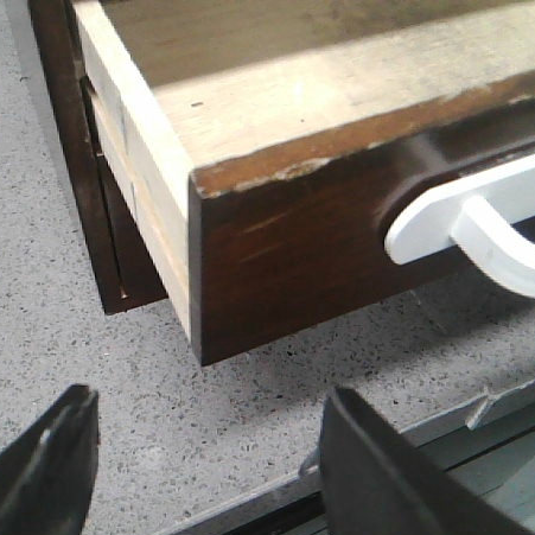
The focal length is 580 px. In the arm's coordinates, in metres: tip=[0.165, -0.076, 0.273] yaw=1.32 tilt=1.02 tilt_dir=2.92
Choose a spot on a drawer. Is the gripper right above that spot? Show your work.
Drawer: pixel (271, 129)
Spot straight below the gripper: below the picture
Offset right in the picture ≈ 0.024 m
Offset up in the picture ≈ 0.160 m
Picture right, in the arm's axes = (cos(yaw), sin(yaw)) = (cos(1.32), sin(1.32)) = (0.248, 0.969)
Picture up, in the arm's axes = (-sin(yaw), cos(yaw)) = (-0.969, 0.248)
Move = offset right * picture right + offset up * picture up = 0.024 * (0.248, 0.969) + 0.160 * (-0.969, 0.248) = (-0.149, 0.063) m
Target = tip + move = (0.165, -0.076) + (-0.149, 0.063) = (0.016, -0.013) m
Length of the move = sqrt((-0.149)^2 + 0.063^2) = 0.162 m
Lined up (within 0.02 m)? 0.162 >= 0.02, so no
